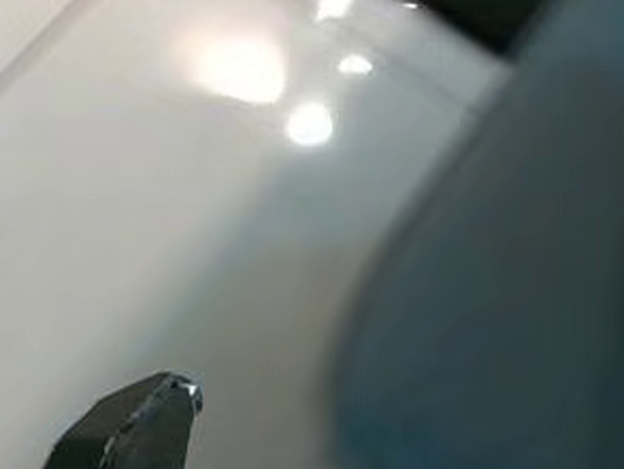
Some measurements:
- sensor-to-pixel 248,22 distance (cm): 89.7
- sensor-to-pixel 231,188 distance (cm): 81.9
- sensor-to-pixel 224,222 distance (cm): 80.7
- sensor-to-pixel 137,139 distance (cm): 82.2
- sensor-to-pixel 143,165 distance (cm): 81.3
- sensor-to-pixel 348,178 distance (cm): 84.1
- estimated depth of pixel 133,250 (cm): 77.8
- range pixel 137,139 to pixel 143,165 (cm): 2.6
